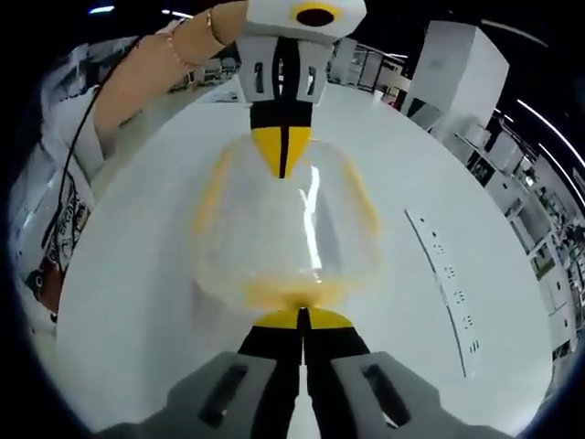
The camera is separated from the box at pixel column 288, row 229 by twenty-four centimetres.
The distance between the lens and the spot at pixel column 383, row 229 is twenty-seven centimetres.
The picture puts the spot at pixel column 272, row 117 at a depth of fourteen centimetres.
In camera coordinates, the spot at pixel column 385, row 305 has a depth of nineteen centimetres.
